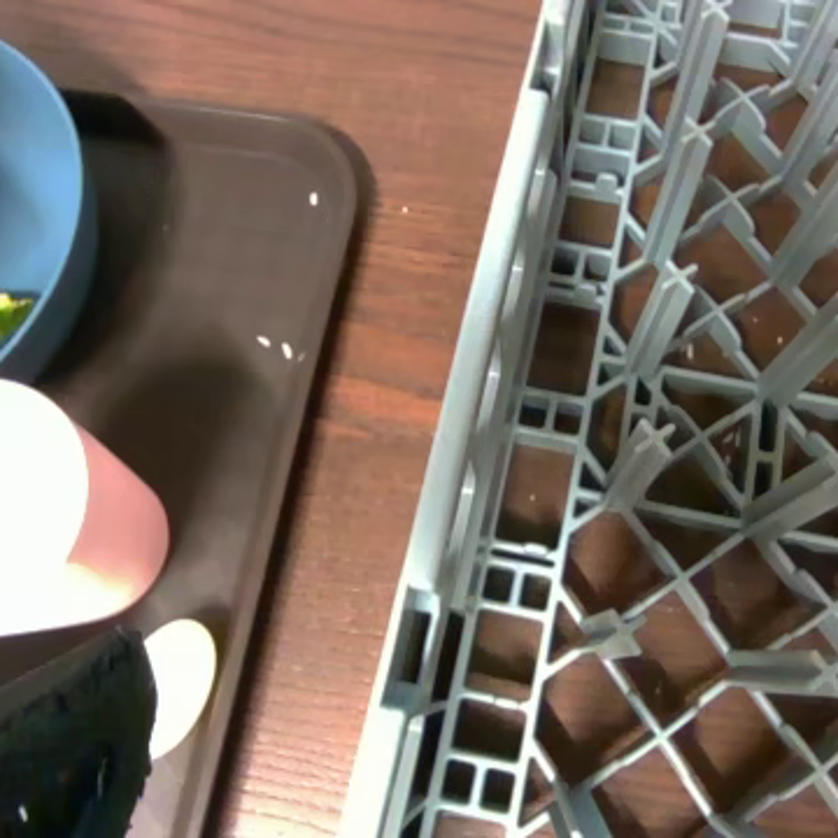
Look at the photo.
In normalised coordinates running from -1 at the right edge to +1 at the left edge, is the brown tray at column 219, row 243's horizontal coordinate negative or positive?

Positive

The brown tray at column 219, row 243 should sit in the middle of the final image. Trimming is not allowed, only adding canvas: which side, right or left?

Left

